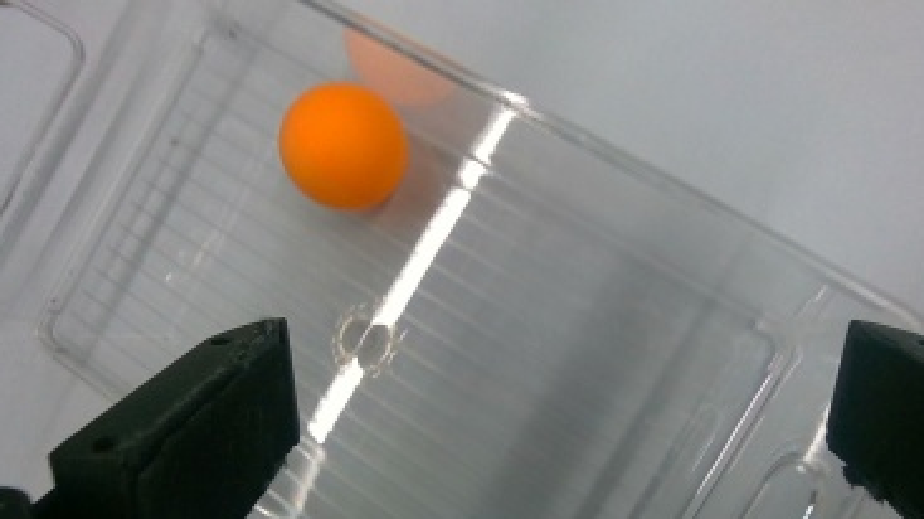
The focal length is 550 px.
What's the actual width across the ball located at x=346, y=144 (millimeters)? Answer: That'd be about 41 mm.
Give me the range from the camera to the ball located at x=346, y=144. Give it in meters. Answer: The camera is 0.166 m from the ball located at x=346, y=144.
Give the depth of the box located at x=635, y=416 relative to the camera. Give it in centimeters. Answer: Its depth is about 18.7 cm.
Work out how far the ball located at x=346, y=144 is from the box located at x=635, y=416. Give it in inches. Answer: My estimate is 5.1 in.
